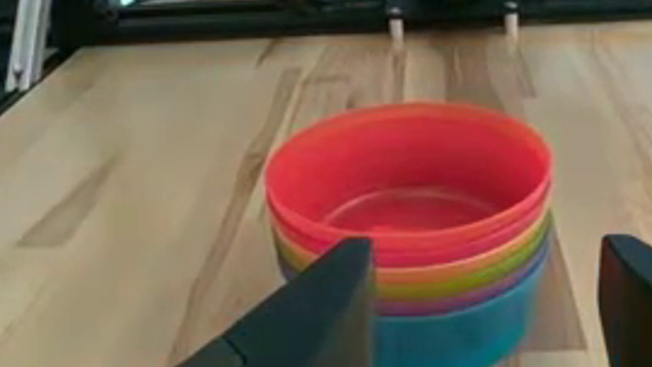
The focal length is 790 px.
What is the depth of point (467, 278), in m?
0.29
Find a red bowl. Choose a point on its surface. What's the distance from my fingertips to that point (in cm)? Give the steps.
Where the fingertips would meet: pixel (498, 267), depth ≈ 10.9 cm
Red bowl: pixel (421, 177), depth ≈ 37.9 cm
Forward = object depth - fingertip depth = 37.9 - 10.9 = 27.0 cm
Right of the fingertips ≈ -1.1 cm
Down from the fingertips ≈ 0.2 cm
Straight-line distance = √(forward² + right² + down²) = √(27.0² + (-1.1)² + 0.2²) = 27.0 cm
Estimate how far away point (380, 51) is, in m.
0.71
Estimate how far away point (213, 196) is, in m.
0.48
